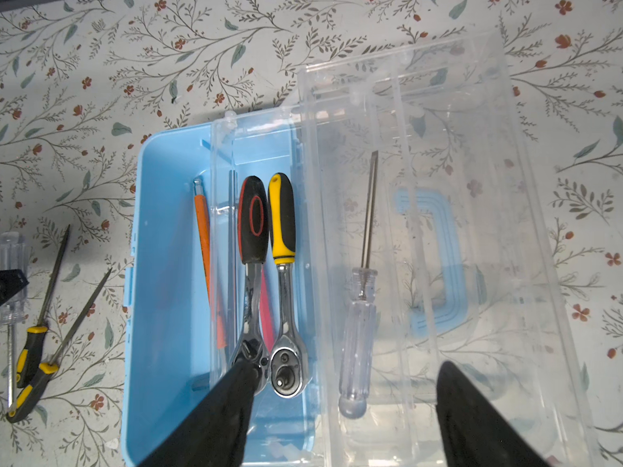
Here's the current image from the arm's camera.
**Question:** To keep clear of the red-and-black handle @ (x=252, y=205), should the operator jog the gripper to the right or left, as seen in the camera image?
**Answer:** Right.

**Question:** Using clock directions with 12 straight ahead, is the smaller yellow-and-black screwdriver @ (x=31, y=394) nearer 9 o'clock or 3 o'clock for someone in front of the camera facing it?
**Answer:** 3 o'clock.

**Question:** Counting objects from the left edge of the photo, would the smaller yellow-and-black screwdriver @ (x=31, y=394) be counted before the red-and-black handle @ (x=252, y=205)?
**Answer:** Yes.

